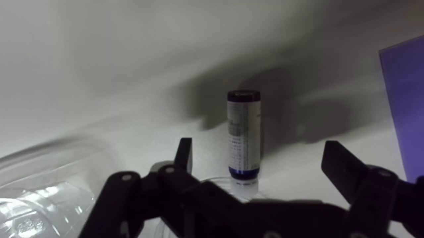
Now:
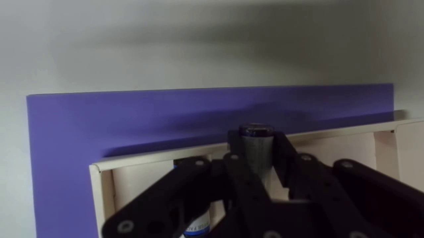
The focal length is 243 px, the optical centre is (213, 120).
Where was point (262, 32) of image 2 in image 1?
out of view
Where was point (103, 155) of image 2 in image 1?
out of view
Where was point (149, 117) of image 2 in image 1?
out of view
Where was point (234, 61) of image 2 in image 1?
out of view
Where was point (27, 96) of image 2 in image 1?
[381, 51]
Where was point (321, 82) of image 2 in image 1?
out of view
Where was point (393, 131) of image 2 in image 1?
out of view
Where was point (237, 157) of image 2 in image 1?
on the gripper
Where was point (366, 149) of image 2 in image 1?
out of view
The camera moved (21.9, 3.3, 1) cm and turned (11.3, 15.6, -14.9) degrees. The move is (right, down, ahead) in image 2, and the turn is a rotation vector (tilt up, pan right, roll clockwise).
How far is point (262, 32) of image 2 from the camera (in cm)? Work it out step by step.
Same point in image 1: out of view, so can't triangulate
Depth by eye ≈ 21.9 cm
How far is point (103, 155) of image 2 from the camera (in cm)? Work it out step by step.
Same point in image 1: out of view, so can't triangulate
Depth by eye ≈ 20.3 cm
